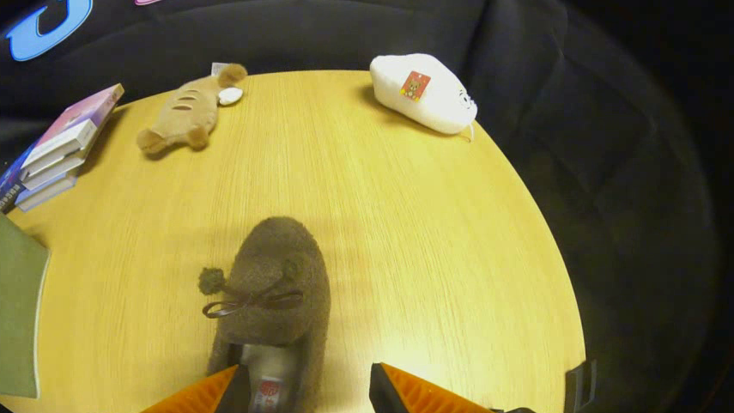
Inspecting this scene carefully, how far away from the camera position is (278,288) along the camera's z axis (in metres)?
0.185

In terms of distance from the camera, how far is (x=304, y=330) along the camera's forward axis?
17.1 cm

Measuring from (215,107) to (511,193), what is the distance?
1.630 feet

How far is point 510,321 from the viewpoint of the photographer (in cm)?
27.1

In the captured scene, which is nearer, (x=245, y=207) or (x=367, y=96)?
(x=245, y=207)

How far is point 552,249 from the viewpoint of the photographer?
1.150ft

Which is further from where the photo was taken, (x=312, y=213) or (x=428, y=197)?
(x=428, y=197)

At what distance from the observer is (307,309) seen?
183 mm

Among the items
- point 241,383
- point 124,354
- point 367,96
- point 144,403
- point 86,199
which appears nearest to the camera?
point 241,383

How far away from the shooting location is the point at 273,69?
24.75 inches

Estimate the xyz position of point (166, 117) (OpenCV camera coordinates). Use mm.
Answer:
(-286, -176, 333)

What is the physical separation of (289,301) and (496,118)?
875 millimetres

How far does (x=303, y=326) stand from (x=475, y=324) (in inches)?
7.56

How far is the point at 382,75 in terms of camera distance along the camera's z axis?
0.424 m

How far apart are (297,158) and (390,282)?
0.226m

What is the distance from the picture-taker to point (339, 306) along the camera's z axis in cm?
25.3

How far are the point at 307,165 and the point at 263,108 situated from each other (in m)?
0.196

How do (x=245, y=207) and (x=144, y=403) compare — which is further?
(x=245, y=207)

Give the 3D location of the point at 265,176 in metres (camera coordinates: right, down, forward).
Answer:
(-0.128, -0.048, 0.347)

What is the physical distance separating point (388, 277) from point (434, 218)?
0.362 feet

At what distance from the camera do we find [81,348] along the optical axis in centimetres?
15.1

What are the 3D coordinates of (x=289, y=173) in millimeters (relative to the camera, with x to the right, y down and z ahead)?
(-98, -51, 356)

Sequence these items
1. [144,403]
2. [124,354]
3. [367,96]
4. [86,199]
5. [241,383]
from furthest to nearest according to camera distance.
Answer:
[367,96]
[86,199]
[124,354]
[144,403]
[241,383]
